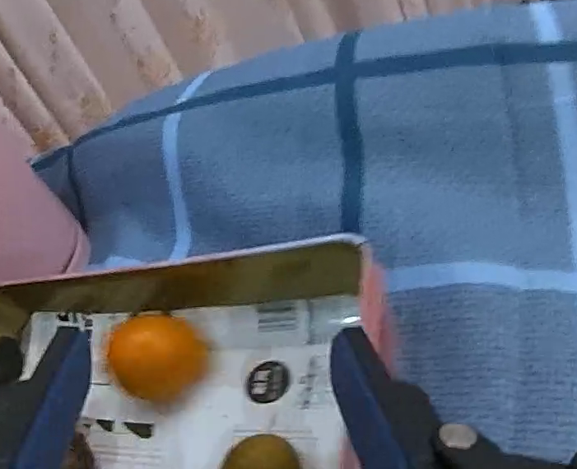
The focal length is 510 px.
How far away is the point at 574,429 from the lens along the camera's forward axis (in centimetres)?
13.5

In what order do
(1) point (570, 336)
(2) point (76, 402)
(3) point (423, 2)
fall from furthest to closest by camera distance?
(3) point (423, 2) → (1) point (570, 336) → (2) point (76, 402)

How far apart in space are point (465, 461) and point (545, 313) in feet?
0.380

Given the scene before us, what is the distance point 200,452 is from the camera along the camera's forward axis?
0.587 feet

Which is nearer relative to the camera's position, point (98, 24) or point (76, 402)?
point (76, 402)

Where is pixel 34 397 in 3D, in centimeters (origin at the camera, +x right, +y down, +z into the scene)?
(-4.8, 3.3, 8.6)

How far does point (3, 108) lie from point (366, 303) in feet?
2.710

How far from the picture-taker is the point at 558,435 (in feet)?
0.448

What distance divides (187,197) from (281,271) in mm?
109

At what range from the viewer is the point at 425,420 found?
0.290 feet

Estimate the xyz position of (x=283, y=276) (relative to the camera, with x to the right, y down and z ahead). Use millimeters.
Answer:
(-2, 16, 194)

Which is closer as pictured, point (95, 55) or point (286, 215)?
point (286, 215)

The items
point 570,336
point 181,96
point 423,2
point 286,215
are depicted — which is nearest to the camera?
point 570,336

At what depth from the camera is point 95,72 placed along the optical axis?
880mm

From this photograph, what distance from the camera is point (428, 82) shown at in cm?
22.3

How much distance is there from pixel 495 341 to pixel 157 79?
0.903m

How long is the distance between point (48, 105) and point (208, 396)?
838 millimetres

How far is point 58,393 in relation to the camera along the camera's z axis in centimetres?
9.4

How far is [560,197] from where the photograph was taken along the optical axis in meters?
0.194

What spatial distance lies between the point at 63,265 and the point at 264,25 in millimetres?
951

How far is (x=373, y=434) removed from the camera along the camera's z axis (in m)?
0.092

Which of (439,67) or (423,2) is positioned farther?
(423,2)

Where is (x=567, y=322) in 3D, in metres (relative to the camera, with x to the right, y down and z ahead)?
(0.104, 0.033, 0.164)
